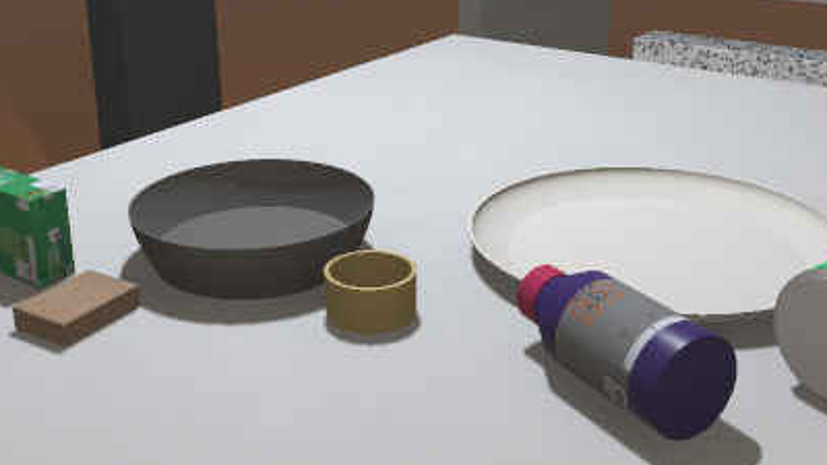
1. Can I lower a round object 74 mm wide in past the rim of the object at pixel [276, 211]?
Yes.
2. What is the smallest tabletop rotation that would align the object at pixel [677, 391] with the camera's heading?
About 31 degrees.
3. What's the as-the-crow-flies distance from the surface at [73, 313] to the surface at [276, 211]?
About 182 mm.
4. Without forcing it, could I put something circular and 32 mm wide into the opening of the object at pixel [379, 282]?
Yes.
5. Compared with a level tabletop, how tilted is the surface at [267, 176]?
About 74 degrees.
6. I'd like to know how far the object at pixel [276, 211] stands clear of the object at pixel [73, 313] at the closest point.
About 20 mm.
